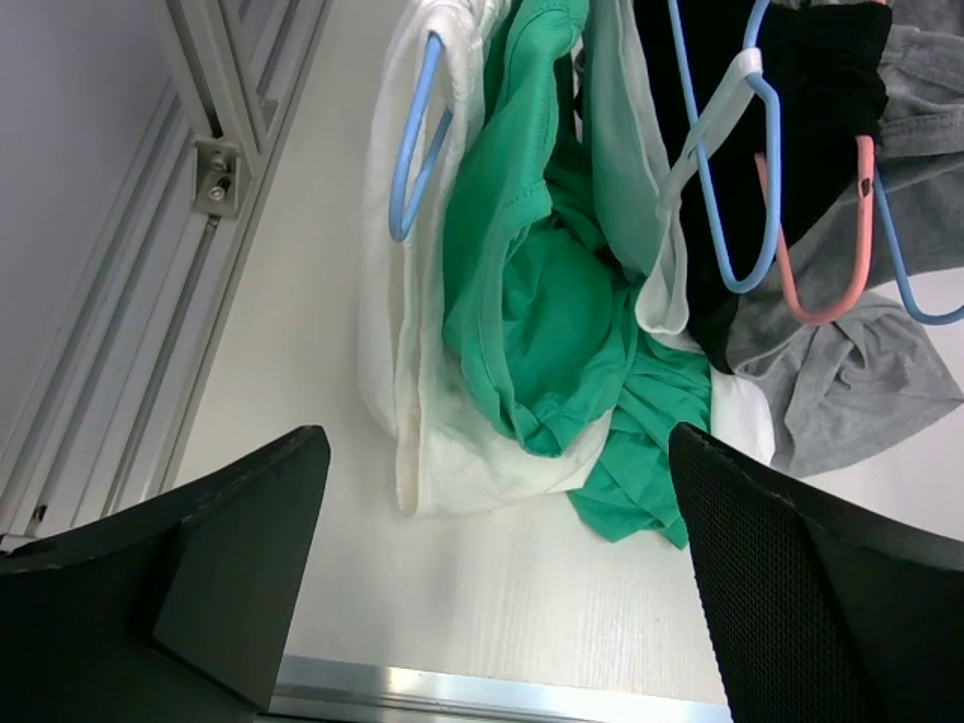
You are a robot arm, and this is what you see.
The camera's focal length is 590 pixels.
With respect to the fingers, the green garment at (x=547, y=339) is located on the right.
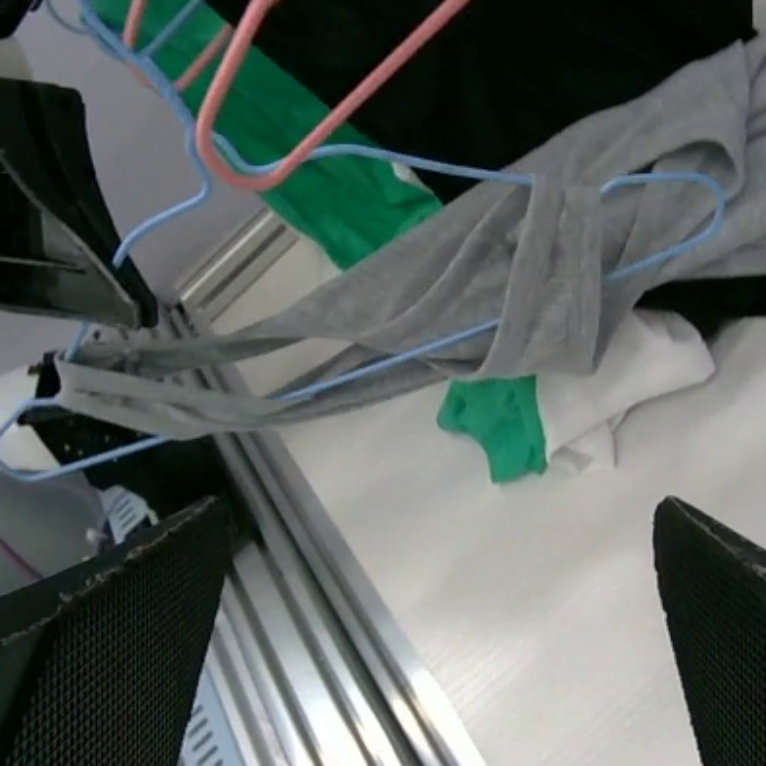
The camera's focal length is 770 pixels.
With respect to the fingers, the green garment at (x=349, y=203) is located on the left.
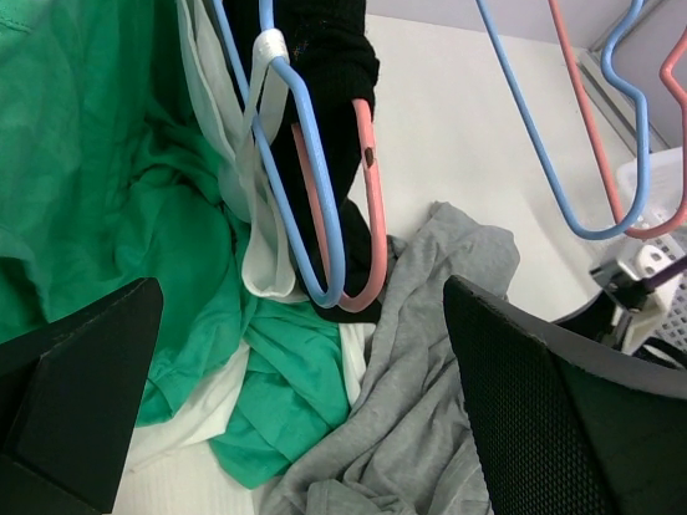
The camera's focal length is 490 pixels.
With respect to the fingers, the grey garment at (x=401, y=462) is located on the right.
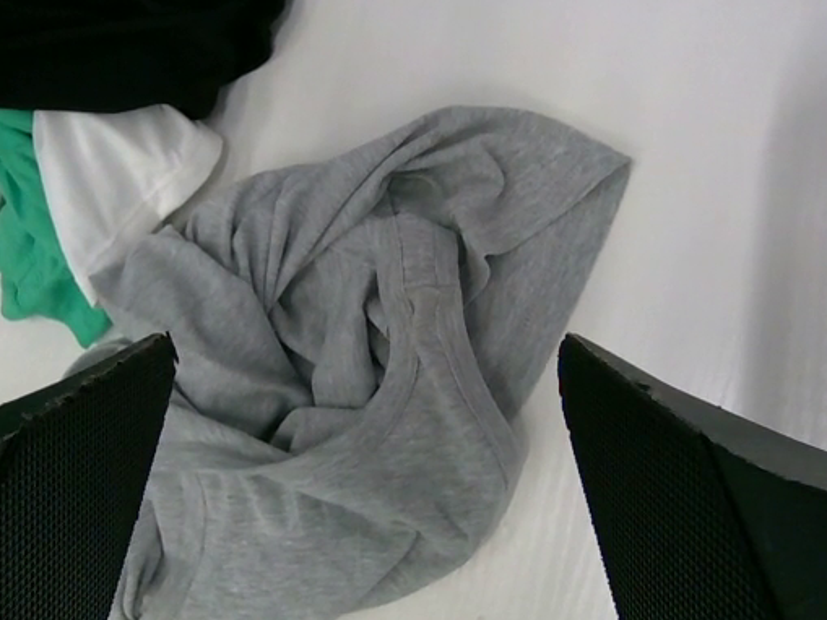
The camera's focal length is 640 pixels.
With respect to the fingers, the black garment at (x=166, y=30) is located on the left.
